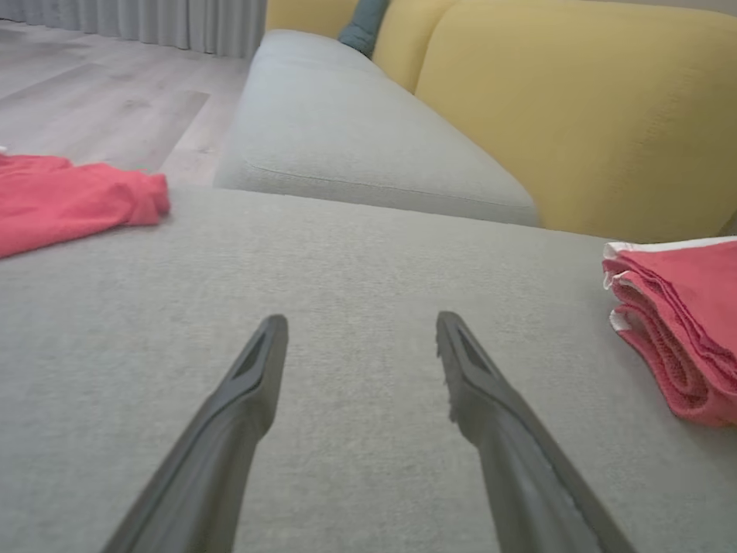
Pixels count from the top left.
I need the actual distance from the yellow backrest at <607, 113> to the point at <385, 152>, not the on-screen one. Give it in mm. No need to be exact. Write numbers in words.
Three hundred sixty-eight millimetres

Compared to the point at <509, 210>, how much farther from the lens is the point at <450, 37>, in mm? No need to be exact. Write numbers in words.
Five hundred ninety-three millimetres

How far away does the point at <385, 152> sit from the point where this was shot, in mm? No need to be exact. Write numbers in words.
Six hundred forty-three millimetres

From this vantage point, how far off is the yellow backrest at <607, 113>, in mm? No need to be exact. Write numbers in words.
Six hundred twenty-eight millimetres

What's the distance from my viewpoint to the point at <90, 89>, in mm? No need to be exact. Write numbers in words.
One thousand seven hundred twenty-four millimetres

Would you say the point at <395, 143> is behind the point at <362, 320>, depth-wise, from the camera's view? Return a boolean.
True

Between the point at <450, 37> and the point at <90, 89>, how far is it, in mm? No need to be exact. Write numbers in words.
One thousand six hundred thirty-five millimetres

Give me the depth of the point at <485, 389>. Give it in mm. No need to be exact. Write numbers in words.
Seventy-nine millimetres

